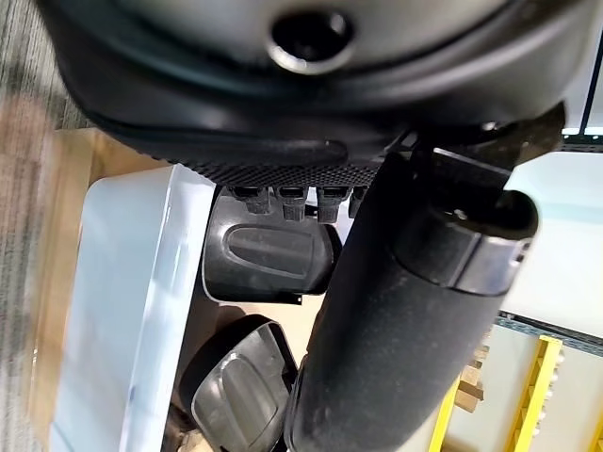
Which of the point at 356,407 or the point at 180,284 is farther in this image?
the point at 180,284

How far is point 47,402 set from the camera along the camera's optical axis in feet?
1.412

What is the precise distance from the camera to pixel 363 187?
0.400 feet

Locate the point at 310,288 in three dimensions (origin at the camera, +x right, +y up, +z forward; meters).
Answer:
(-0.010, -0.080, 0.466)

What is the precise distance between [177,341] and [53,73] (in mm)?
497

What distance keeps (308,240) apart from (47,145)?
0.445 meters

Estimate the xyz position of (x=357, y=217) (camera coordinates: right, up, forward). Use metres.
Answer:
(0.011, 0.006, 0.079)

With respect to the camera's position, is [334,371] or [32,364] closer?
[334,371]

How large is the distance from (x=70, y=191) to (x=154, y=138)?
1.721 ft

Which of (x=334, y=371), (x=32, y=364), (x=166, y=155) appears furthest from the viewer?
(x=32, y=364)

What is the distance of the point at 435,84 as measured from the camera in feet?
0.146

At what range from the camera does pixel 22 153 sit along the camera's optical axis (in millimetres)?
426

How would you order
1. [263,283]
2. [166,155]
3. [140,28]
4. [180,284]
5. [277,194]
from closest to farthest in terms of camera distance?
[140,28] < [166,155] < [277,194] < [180,284] < [263,283]

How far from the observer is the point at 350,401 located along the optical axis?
0.088 metres

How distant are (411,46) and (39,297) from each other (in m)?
0.663

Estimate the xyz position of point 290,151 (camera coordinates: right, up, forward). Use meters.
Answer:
(-0.006, 0.019, 0.061)

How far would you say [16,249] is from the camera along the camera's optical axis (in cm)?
44.2

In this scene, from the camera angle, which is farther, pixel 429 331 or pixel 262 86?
pixel 429 331

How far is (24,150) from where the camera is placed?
428 mm

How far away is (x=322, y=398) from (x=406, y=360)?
0.032 metres

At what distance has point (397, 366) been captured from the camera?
79mm

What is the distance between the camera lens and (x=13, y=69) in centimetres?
40.0

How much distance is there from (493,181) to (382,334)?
0.045 metres
